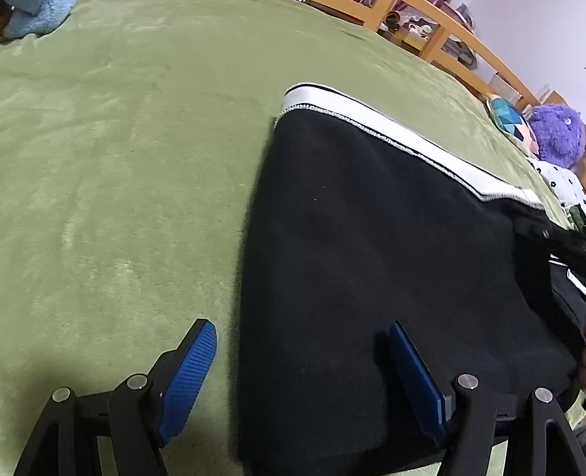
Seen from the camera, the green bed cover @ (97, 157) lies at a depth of fifteen centimetres.
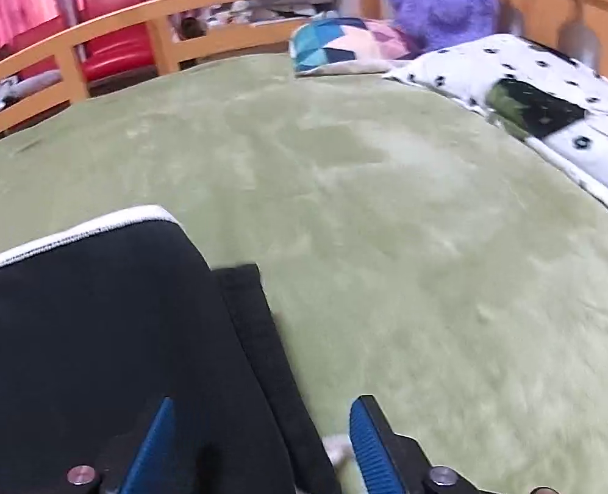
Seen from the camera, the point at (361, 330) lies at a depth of twenty-five centimetres.
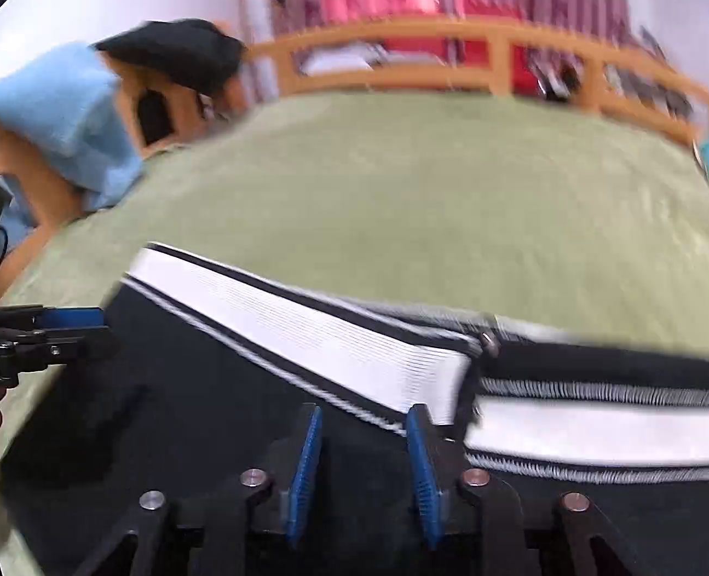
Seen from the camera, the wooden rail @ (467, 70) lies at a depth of seventy-seven centimetres.
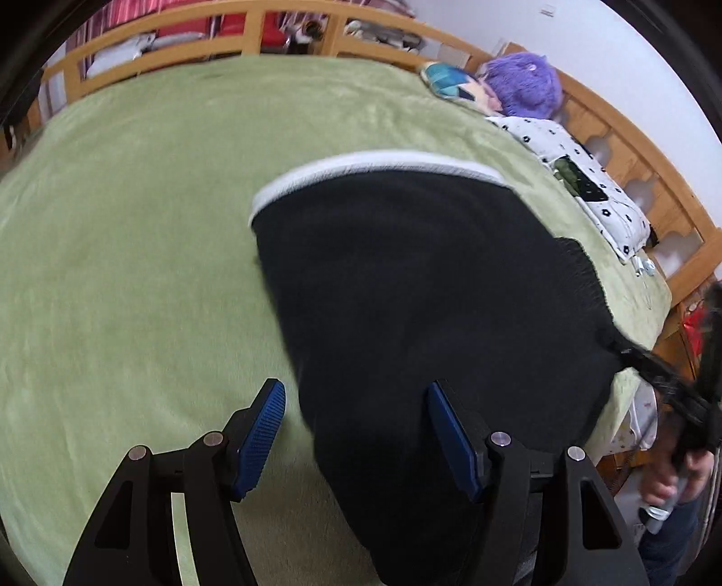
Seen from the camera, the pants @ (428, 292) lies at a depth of sixteen centimetres.
